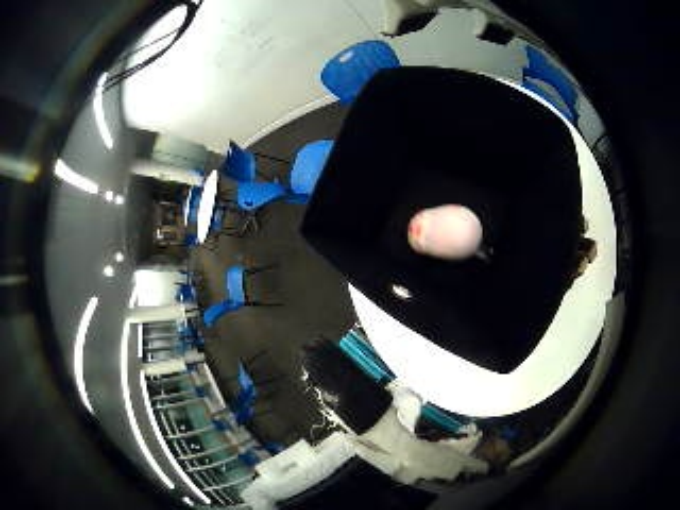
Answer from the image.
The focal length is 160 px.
<question>i need the depth for pixel (x=277, y=332)
Give it in cm.</question>
<answer>192cm.</answer>
<question>If you measured from the camera, would pixel (x=268, y=215) or pixel (x=419, y=179) be closer?</question>
<answer>Pixel (x=419, y=179).</answer>
<question>How far off is pixel (x=362, y=283) from pixel (x=277, y=332)? Give it in cm.</question>
<answer>222cm.</answer>
<question>If you stretched a string from pixel (x=264, y=251) straight to pixel (x=243, y=366), how long would it be? Give it in cm.</question>
<answer>168cm.</answer>
